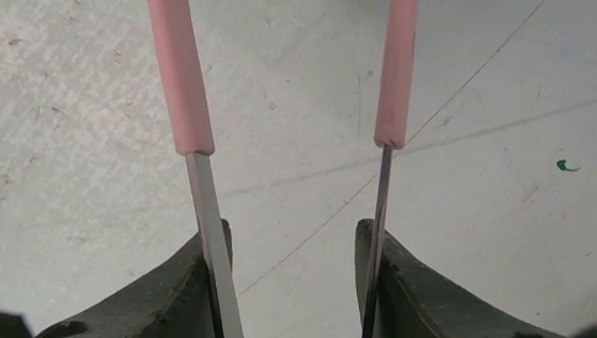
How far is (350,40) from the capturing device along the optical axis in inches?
7.24

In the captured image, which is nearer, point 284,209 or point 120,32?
point 120,32

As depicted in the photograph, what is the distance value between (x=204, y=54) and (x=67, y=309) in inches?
5.40

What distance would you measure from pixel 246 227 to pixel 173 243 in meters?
0.03

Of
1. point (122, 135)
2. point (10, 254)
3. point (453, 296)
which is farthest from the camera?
point (10, 254)

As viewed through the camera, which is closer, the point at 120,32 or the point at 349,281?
the point at 120,32

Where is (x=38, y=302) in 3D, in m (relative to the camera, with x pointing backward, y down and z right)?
(-0.232, 0.059, -0.114)

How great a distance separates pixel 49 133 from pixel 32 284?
77 millimetres

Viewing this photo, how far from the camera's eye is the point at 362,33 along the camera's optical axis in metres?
0.18

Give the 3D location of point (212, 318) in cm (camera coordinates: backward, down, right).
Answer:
(-9.7, 2.7, -1.6)

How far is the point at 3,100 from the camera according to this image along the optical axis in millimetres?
178

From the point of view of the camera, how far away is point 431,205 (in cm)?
23.2

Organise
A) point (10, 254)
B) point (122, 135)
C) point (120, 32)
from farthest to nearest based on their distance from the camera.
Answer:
point (10, 254), point (122, 135), point (120, 32)

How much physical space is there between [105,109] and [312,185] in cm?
8.5

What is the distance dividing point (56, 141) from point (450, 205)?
0.16m

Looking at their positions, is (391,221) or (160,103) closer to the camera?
(160,103)

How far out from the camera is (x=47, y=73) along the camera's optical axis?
17.5 cm

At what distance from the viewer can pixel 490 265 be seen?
0.26 metres

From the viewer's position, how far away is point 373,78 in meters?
0.19

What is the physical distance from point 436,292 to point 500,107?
0.14 m

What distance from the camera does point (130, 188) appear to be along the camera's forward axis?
20.5 centimetres

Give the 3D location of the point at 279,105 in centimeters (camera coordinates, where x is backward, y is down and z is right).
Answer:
(-19.4, -2.3, -0.7)

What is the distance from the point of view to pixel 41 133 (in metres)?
0.19
